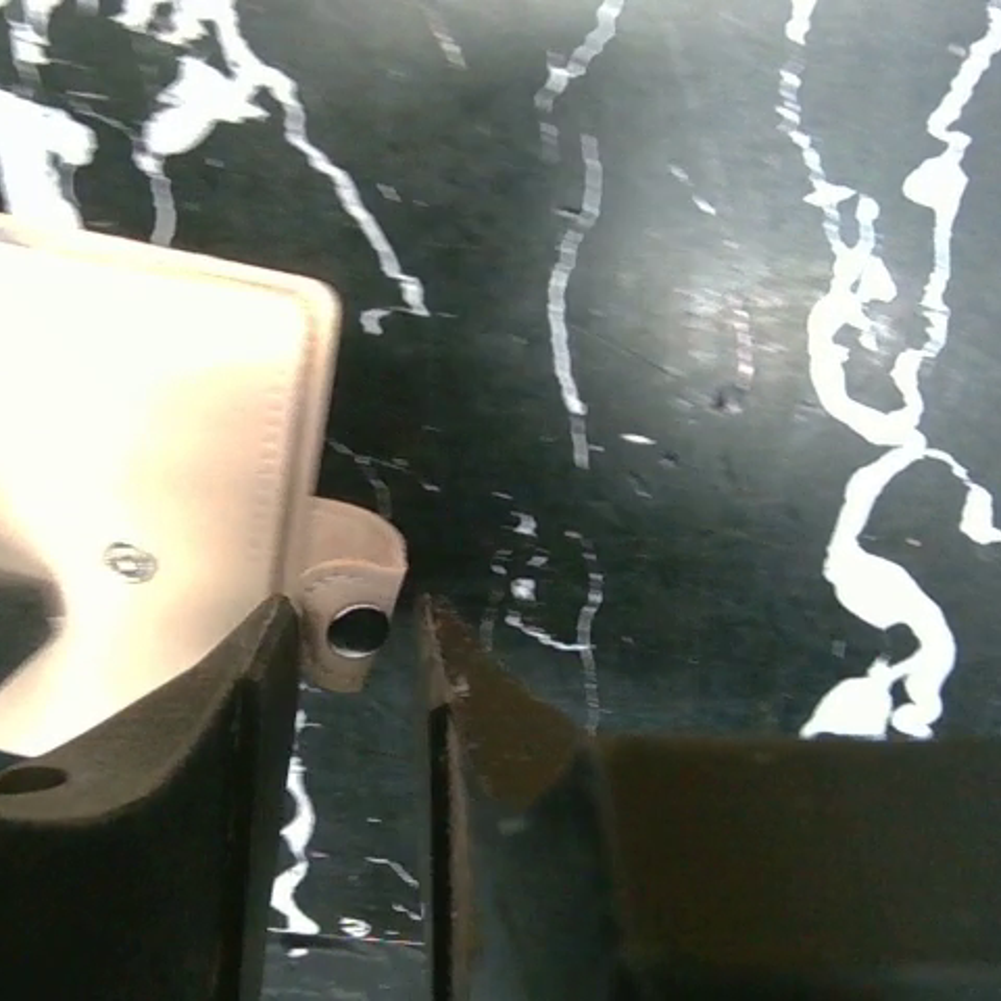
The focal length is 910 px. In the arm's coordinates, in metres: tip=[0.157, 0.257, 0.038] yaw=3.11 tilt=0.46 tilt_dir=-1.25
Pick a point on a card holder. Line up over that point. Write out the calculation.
Card holder: at (105, 365)
Going straight down, the gripper lands at: (361, 587)
Gap right in the image ≈ -0.040 m
Gap up in the image ≈ 0.039 m
Image right, in the arm's axes = (cos(yaw), sin(yaw)) = (cos(3.11), sin(3.11)) = (-1.000, 0.032)
Image up, in the arm's axes = (-sin(yaw), cos(yaw)) = (-0.032, -1.000)
Move = gap right · image right + gap up · image up = -0.040 · (-1.000, 0.032) + 0.039 · (-0.032, -1.000) = (0.039, -0.040) m
Goal = tip + move = (0.157, 0.257) + (0.039, -0.040) = (0.196, 0.217) m
Length of the move = √(0.039² + (-0.040)²) = 0.056 m
Already lined up (within 0.02 m)? 0.056 ≥ 0.02, so no
